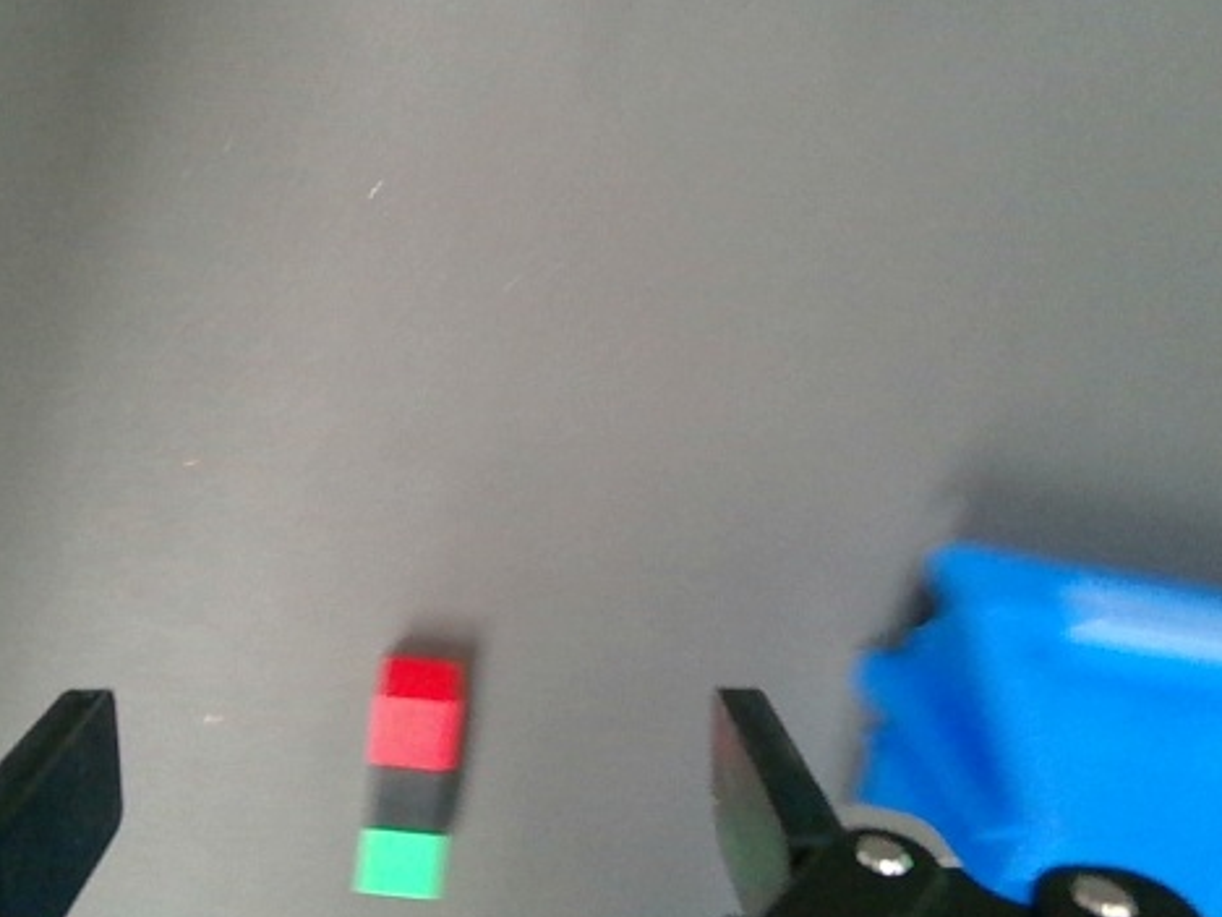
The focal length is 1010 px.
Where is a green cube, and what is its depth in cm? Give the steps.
Position in the image: (398, 863)
Edge pixels: (358, 860), (444, 868)
Span in pixels = sqrt((444 - 358)^2 + (868 - 860)^2) = 86 px
True span: about 4.1 cm
Depth = focal length * true span / span in pixels = 1010 * 4.1 / 86 = 48.2 cm
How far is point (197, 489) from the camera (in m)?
0.45
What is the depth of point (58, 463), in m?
0.45
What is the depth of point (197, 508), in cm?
45.5
